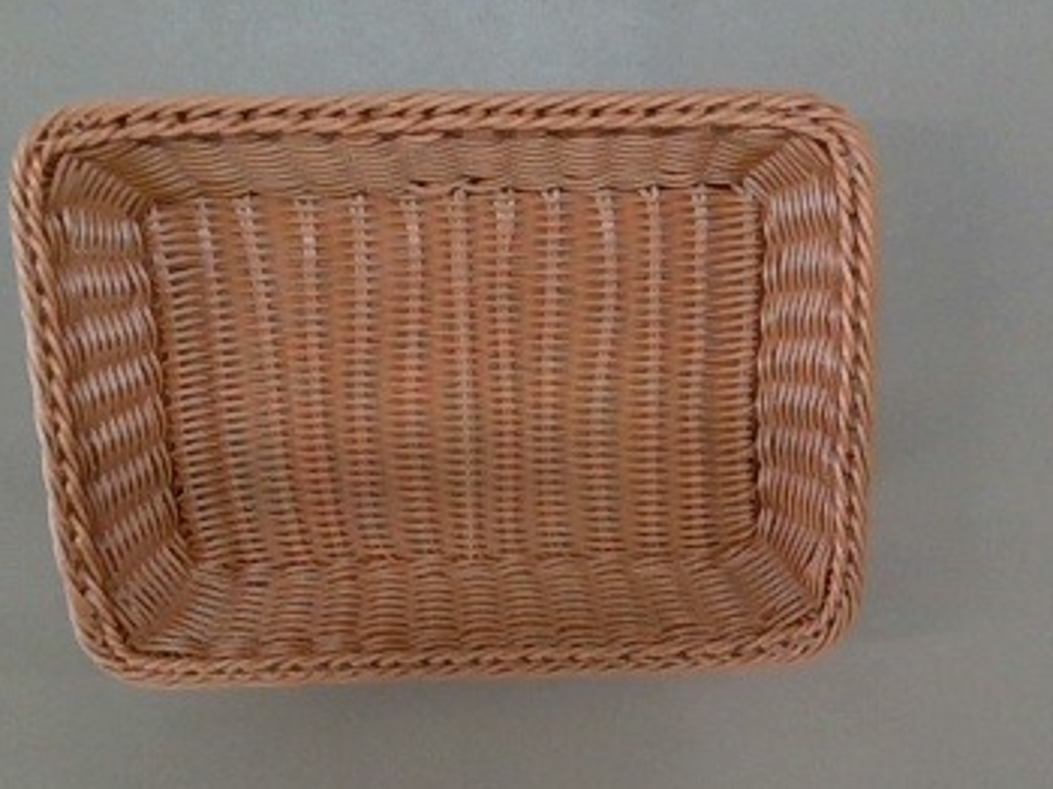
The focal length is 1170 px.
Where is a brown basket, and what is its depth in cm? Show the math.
Location: (455, 112)
Opposite edges: (35, 395), (874, 374)
Span in pixels = √((874 - 35)² + (395 - 374)²) = 839 px
True span ≈ 34.0 cm
Depth = focal length × true span / span in pixels = 1170 × 34.0 / 839 = 47.4 cm
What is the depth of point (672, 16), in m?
0.50
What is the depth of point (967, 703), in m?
0.59
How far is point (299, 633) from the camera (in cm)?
51.5
